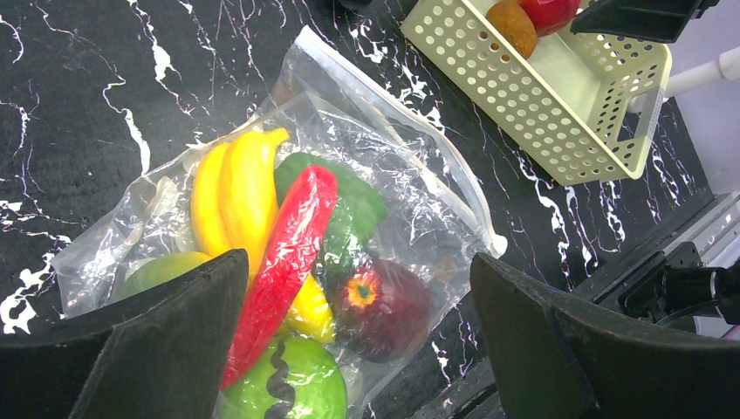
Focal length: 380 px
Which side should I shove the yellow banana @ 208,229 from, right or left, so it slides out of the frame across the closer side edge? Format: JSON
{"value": "right"}
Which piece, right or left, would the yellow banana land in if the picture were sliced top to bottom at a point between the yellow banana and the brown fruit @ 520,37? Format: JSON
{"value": "left"}
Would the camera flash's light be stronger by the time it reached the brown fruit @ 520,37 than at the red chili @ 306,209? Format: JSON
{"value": "no"}
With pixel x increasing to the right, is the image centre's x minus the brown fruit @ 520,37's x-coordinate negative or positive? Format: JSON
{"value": "negative"}
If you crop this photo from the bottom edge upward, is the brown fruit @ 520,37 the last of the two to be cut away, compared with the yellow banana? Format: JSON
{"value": "yes"}
